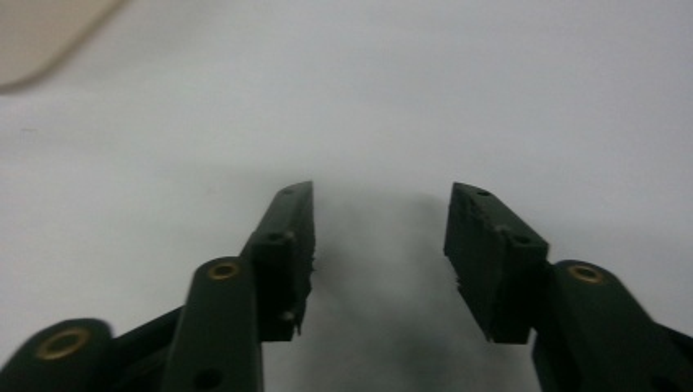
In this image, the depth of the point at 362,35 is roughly 17.3 centimetres.
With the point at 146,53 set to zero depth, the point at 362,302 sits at -6.0 centimetres.
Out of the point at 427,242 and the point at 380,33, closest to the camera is the point at 427,242.
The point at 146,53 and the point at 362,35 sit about 10.4 centimetres from each other.
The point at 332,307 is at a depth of 10.8 centimetres.
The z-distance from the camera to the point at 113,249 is 11.7 centimetres.
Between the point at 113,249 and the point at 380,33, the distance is 14.7 centimetres.
